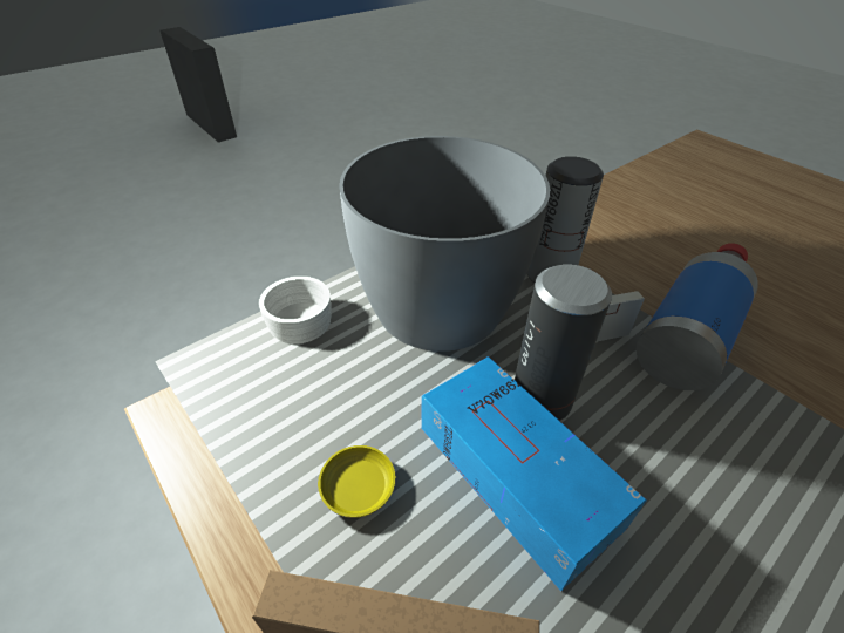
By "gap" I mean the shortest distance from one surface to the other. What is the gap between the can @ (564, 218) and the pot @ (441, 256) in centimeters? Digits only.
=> 2.1
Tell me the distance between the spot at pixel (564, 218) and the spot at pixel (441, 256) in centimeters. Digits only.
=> 17.3
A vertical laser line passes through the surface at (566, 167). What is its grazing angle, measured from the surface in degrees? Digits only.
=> 90
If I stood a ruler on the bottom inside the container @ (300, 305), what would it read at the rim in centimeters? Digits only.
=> 3.0
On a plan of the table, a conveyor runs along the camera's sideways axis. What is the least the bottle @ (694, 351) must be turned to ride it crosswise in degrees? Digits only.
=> 37
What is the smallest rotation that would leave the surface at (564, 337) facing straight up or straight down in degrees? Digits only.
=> 90
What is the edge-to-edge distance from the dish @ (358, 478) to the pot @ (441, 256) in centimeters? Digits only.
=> 11.3
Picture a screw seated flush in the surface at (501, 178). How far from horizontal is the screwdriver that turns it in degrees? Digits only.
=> 3
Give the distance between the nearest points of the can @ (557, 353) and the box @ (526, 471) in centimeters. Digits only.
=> 0.7
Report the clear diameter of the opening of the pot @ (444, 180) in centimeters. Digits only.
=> 17.3
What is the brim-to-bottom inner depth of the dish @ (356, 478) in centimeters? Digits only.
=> 0.9
